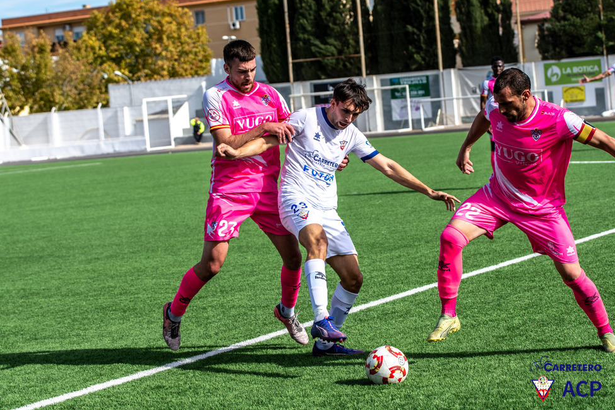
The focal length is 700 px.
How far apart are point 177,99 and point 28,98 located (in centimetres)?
1497

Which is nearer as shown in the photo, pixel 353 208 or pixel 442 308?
pixel 442 308

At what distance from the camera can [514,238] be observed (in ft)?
25.8

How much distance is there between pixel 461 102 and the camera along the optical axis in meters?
35.7

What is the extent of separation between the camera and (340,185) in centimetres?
1461

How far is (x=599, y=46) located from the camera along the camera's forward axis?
1404 inches

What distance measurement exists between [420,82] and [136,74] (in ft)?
92.0

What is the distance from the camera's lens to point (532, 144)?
14.4 ft

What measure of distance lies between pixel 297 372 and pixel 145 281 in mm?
3338

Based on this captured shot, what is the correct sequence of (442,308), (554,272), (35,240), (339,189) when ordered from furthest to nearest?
(339,189)
(35,240)
(554,272)
(442,308)

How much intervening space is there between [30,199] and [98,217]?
4.79m

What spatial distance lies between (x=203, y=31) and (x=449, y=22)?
2560cm

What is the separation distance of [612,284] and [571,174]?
749cm

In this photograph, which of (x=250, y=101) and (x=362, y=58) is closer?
(x=250, y=101)

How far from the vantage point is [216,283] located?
6924 millimetres

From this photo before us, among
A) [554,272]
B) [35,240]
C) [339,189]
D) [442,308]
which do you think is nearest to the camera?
[442,308]

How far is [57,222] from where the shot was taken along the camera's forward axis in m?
12.3

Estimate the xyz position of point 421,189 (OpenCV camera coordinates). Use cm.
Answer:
(79, -11, 484)

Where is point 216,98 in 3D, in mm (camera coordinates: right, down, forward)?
(-637, -747, 4887)

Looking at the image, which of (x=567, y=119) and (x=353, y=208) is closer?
(x=567, y=119)

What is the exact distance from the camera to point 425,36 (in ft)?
125

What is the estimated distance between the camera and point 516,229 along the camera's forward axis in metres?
8.34

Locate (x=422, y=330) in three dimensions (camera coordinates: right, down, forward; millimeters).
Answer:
(813, 884, 4949)
